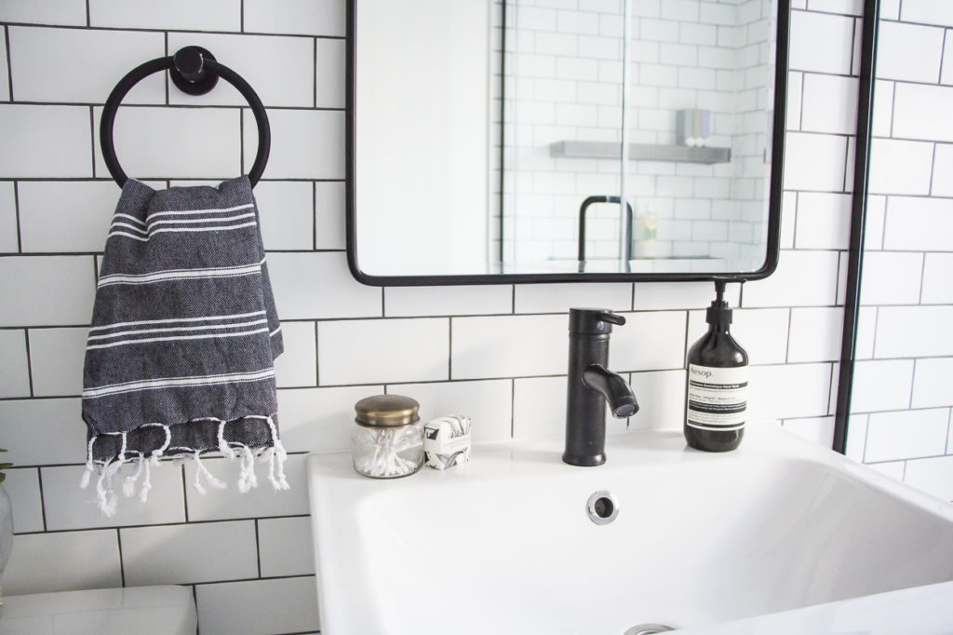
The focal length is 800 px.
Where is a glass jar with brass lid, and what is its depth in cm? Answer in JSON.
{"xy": [387, 437], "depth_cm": 83.2}
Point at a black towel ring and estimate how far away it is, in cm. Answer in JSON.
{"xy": [189, 81], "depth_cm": 83.7}
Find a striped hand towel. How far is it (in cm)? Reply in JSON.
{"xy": [182, 340], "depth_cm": 74.4}
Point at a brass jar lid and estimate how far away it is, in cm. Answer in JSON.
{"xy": [386, 411], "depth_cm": 82.0}
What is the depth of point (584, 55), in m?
0.970
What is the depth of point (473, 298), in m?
0.940
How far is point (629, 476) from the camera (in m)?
0.879
